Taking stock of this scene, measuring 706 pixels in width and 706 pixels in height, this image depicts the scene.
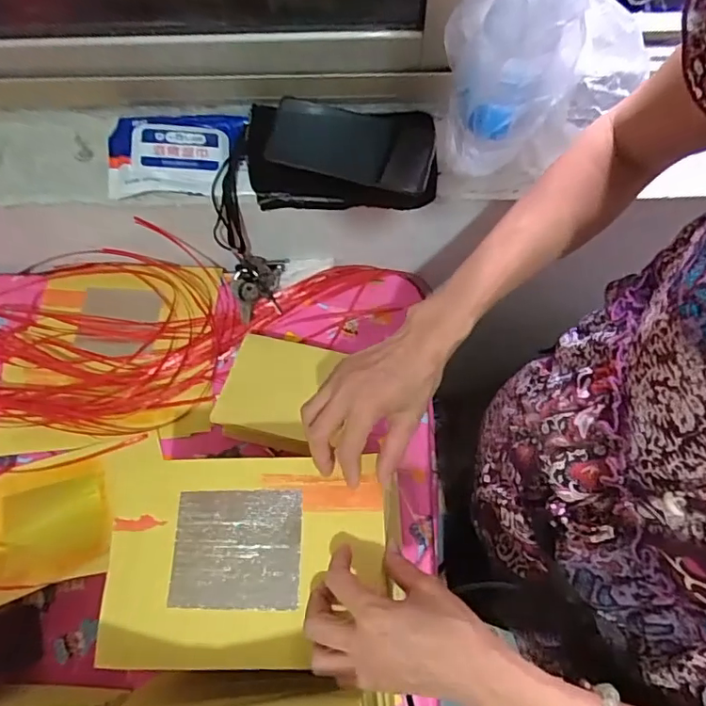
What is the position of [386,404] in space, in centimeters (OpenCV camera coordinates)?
(2.6, 3.9, 40.8)

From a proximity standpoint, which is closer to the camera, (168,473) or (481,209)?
(168,473)

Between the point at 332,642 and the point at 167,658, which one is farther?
the point at 167,658

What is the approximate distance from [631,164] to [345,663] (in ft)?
1.327

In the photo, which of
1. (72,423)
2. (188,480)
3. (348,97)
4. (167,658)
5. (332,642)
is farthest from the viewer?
(72,423)

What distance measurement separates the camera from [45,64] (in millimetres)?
544

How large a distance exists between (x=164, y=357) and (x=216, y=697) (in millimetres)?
367

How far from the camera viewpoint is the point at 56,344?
0.656m

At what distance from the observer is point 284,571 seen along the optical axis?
16.86 inches

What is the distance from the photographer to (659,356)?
0.260m

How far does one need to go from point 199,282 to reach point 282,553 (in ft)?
1.273

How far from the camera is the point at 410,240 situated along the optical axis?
62.8 cm

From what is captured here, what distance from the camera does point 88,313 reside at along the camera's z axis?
2.201ft

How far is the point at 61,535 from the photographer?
591 mm

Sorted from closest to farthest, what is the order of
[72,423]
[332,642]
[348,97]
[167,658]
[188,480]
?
[332,642]
[167,658]
[188,480]
[348,97]
[72,423]

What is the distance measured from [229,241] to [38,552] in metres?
0.405

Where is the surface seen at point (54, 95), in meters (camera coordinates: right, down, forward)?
(-0.323, -0.278, 0.573)

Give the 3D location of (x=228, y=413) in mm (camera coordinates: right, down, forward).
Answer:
(-134, 65, 569)

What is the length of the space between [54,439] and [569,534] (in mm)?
561

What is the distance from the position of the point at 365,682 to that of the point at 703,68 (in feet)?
1.355

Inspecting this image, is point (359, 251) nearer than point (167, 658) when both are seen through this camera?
No

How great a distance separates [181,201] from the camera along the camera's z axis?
0.574 meters

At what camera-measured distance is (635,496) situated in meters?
0.303
